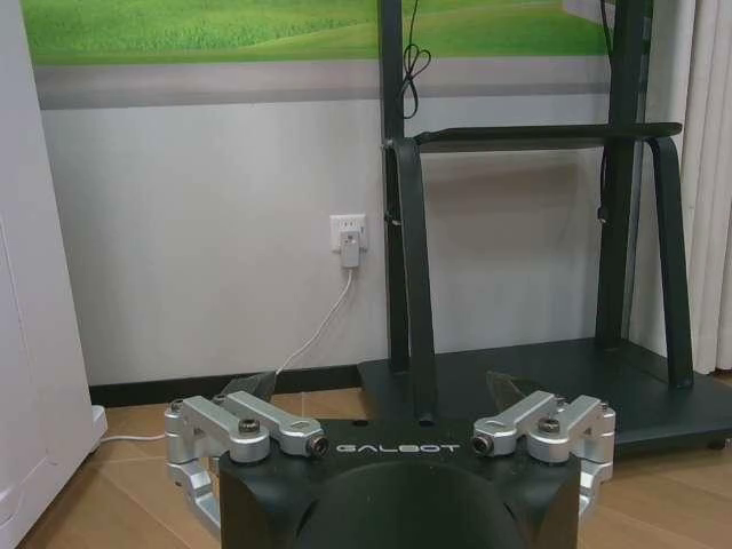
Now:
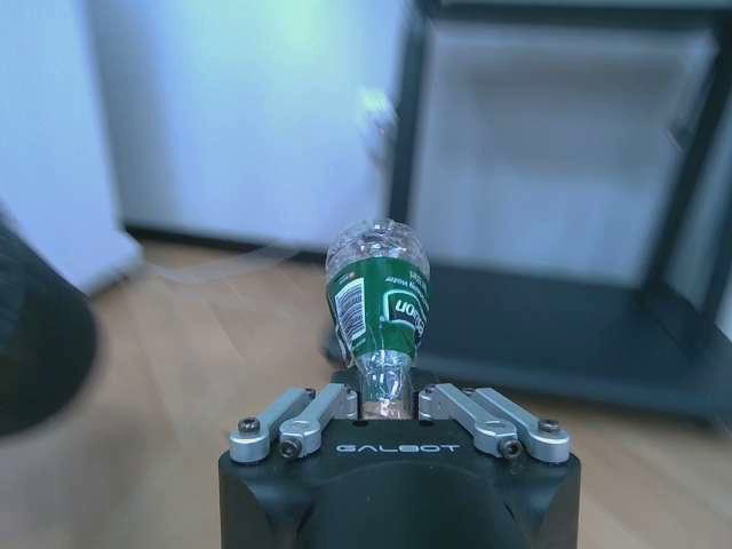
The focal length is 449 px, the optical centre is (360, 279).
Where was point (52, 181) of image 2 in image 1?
[31, 360]
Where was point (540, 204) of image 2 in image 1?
[499, 286]
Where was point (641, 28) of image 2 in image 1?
[569, 144]
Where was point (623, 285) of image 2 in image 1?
[579, 340]
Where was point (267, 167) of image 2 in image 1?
[236, 298]
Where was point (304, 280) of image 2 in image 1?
[296, 407]
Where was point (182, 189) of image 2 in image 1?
[134, 338]
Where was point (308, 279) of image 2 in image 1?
[299, 405]
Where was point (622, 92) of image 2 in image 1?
[542, 188]
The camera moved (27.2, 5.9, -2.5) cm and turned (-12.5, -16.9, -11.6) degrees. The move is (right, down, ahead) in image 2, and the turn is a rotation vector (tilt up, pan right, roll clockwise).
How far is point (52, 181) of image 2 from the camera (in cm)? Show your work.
In image 1: (31, 360)
Lens distortion: small
Corrected for the turn = (31, 360) rotated by (12.5, 16.9, 11.6) degrees = (204, 211)
Shift in x = 204 - 52 = 152 px
Pixels from centre = 204 - 360 = -156 px
Depth = (focal length * move right - pixels from centre * move ahead) / shift = (449 * 27.2 - (-156) * (-2.5)) / 152 = (12212.8 - 390) / 152 = 11822.8 / 152 = 77.8 cm
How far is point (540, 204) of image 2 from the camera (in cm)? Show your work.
In image 1: (499, 286)
Lens distortion: small
Corrected for the turn = (499, 286) rotated by (12.5, 16.9, 11.6) degrees = (673, 228)
Shift in x = 673 - 540 = 133 px
Pixels from centre = 673 - 360 = 313 px
Depth = (focal length * move right - pixels from centre * move ahead) / shift = (449 * 27.2 - 313 * (-2.5)) / 133 = (12212.8 - (-782.5)) / 133 = 12995.3 / 133 = 97.7 cm
